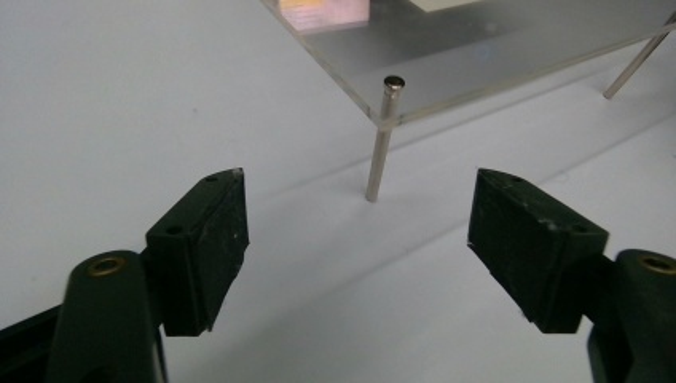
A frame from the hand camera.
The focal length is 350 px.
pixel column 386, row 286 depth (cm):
16.0
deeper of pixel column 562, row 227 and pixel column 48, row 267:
pixel column 48, row 267
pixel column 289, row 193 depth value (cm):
17.5
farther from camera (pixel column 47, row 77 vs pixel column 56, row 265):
pixel column 47, row 77
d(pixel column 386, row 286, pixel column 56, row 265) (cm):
14.0
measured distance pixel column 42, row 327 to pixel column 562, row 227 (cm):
10.0
